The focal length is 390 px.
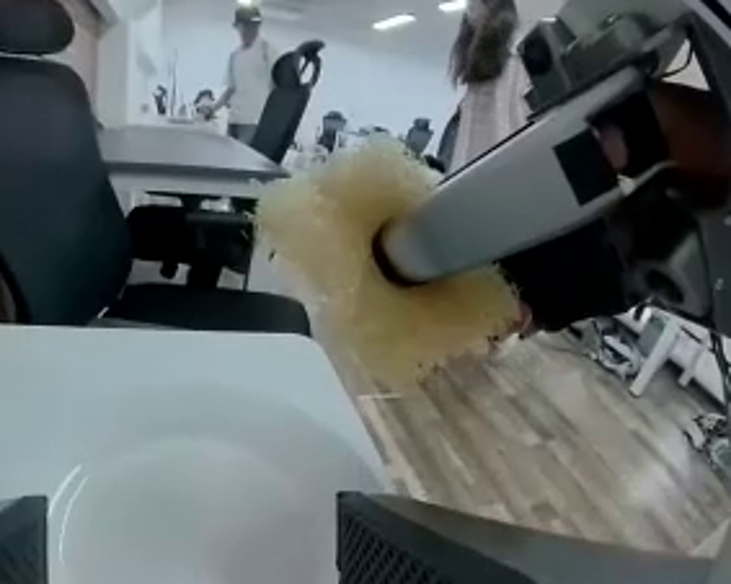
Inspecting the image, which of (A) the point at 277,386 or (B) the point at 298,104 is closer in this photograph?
(A) the point at 277,386

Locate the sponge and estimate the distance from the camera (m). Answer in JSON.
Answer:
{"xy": [368, 272], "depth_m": 0.135}

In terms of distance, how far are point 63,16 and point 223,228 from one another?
1.966ft

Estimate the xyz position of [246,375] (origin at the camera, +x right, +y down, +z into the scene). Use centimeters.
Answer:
(-6.4, 4.8, 21.2)

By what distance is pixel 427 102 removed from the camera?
14.846ft

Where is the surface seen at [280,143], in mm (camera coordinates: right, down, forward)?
(-264, -512, 1294)

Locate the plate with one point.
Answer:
[202,502]

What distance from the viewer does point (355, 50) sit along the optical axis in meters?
3.977

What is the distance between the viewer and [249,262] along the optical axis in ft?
3.588

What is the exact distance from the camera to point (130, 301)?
80.6cm

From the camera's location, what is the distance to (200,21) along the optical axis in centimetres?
325.1

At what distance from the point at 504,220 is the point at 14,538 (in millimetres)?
151

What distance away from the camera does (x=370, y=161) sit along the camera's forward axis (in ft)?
0.465

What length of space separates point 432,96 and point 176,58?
2838mm

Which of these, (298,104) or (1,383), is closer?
(1,383)

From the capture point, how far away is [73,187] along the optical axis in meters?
0.593

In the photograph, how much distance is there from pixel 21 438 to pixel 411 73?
4.928 meters

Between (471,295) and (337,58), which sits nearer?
(471,295)

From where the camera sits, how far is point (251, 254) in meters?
1.082
